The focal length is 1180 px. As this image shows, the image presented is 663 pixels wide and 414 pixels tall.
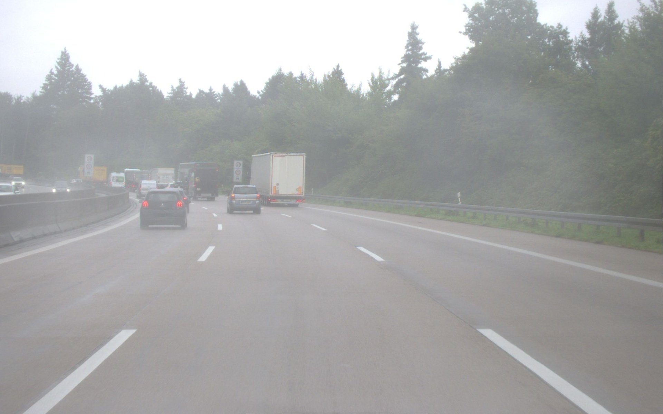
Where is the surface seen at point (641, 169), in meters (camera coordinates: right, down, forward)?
(11.84, -1.27, 44.95)

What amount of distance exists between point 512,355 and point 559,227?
99.0ft

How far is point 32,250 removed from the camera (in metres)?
27.1

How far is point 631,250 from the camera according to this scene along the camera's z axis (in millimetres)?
29024

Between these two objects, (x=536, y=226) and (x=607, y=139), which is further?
(x=607, y=139)

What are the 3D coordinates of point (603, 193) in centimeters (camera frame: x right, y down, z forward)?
(1164, -41, 5029)

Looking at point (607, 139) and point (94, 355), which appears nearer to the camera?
point (94, 355)

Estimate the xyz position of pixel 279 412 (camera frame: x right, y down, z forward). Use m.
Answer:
(-0.34, 1.42, 8.05)

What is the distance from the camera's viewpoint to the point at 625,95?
2056 inches

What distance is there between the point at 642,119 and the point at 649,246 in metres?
24.8

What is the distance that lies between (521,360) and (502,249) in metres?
18.9

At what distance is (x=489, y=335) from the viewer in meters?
12.3

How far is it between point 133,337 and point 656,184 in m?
34.5

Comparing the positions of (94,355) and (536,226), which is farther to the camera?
(536,226)

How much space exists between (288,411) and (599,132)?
186ft

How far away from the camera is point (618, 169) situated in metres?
48.5

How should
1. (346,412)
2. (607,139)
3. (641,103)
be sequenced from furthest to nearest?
(607,139) > (641,103) > (346,412)

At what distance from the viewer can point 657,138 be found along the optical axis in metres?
50.2

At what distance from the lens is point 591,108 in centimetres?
6357

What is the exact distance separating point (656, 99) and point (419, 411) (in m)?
45.6

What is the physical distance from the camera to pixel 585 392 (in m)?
8.84

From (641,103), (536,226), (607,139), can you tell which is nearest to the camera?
(536,226)

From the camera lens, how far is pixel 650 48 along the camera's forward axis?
169ft
